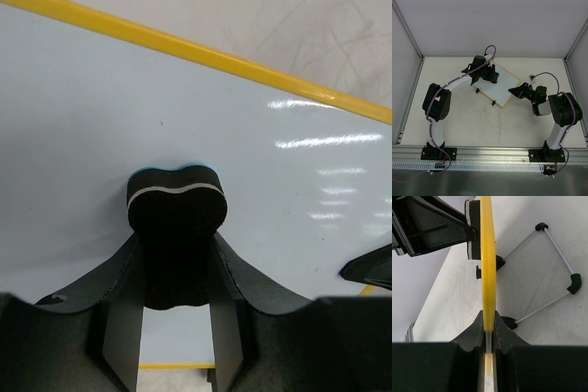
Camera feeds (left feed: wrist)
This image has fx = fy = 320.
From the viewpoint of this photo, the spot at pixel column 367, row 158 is 0.16 m away.
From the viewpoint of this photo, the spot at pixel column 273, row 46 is 0.32 m away.
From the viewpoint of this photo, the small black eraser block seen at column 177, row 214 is 0.13 m away.
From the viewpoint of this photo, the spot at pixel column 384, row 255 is 0.20 m away.
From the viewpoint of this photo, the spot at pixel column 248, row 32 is 0.31 m away.
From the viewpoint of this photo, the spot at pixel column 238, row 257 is 0.11 m away.
